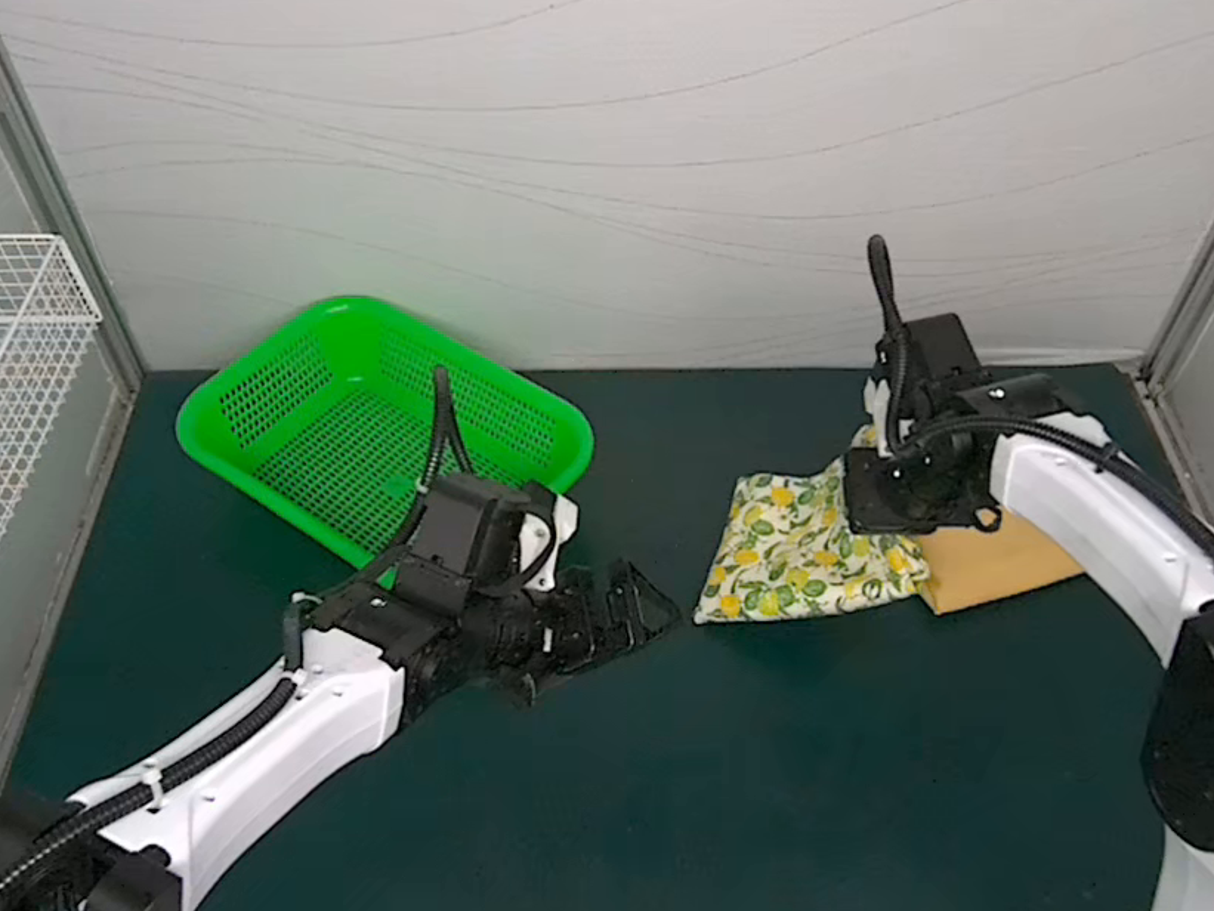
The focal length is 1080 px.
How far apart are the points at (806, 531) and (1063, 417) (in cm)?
37.3
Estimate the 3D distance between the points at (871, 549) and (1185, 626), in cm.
42.1
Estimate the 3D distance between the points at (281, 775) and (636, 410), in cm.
63.6
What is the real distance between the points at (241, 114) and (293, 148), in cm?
5.5
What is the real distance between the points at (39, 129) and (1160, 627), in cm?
102.6
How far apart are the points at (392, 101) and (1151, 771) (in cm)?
82.9
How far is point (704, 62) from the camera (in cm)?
97.3
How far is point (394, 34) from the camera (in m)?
0.950
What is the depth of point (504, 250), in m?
1.147
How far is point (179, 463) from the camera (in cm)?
104.7
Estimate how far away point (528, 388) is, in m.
1.109
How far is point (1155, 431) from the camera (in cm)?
121.7
